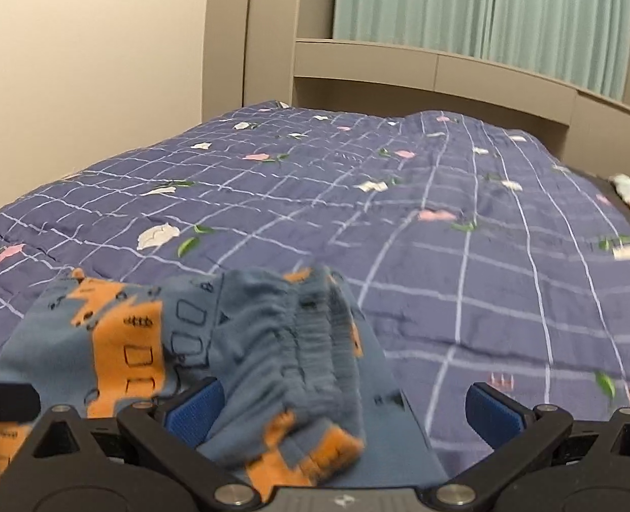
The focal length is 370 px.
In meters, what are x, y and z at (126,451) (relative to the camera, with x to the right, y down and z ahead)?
(-0.048, 0.046, 0.075)

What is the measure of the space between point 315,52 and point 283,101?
304 mm

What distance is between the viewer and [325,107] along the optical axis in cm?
194.5

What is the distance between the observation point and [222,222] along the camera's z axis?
382 mm

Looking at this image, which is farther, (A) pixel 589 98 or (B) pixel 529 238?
(A) pixel 589 98

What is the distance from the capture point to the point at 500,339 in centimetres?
21.9

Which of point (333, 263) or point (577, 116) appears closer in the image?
point (333, 263)

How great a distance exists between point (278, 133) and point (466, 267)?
666mm

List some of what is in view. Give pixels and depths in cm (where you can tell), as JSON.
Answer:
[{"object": "pants", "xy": [285, 342]}, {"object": "beige headboard", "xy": [432, 68], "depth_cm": 152.6}]

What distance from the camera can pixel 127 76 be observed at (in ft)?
4.596

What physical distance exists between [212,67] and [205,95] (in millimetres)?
164

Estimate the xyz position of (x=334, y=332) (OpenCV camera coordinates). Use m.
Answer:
(0.009, 0.035, 0.168)

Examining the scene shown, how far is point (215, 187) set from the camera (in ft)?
1.600

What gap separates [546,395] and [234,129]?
2.981ft

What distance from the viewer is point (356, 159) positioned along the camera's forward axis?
653 mm

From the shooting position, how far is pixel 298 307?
0.174 m

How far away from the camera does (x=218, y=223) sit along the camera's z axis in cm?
37.8
